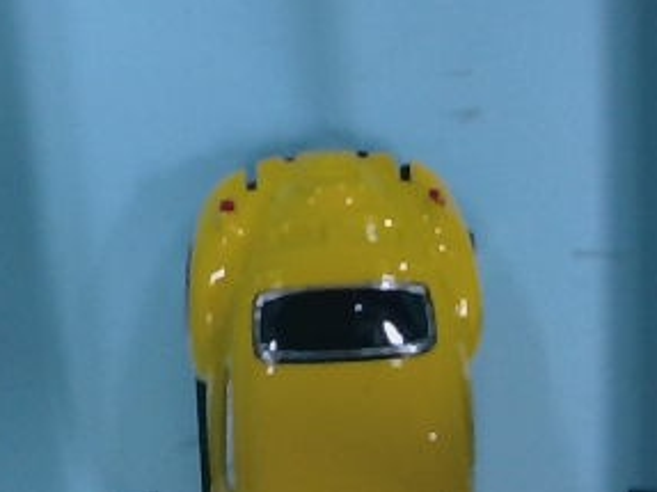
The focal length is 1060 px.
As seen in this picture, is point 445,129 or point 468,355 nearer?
point 468,355

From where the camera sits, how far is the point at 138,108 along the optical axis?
0.17 m

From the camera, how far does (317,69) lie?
0.18 meters

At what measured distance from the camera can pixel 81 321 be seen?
0.18m

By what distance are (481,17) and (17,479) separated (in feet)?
0.37

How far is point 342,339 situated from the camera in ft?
0.50

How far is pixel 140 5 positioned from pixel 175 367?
63 mm

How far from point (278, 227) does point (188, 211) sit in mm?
30

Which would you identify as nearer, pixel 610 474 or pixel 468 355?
pixel 468 355

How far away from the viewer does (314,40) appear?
0.17 m

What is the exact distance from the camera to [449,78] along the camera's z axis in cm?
17.9

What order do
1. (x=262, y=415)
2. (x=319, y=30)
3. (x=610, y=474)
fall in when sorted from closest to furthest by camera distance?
(x=262, y=415) < (x=319, y=30) < (x=610, y=474)

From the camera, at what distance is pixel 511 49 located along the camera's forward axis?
0.18 meters

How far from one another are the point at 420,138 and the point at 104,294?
6.0 centimetres

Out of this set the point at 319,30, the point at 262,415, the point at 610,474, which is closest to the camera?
the point at 262,415

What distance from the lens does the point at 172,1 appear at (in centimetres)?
17.1

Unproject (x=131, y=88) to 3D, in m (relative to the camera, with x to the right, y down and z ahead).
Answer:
(-0.033, -0.026, 0.174)

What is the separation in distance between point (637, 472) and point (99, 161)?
0.370 ft

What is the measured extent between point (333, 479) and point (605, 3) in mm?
91

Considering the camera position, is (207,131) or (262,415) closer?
(262,415)

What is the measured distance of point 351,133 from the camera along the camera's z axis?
179mm

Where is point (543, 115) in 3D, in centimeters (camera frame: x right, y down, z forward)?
(3.7, -2.3, 18.2)

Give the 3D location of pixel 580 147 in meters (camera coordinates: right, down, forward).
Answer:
(0.044, -0.017, 0.184)
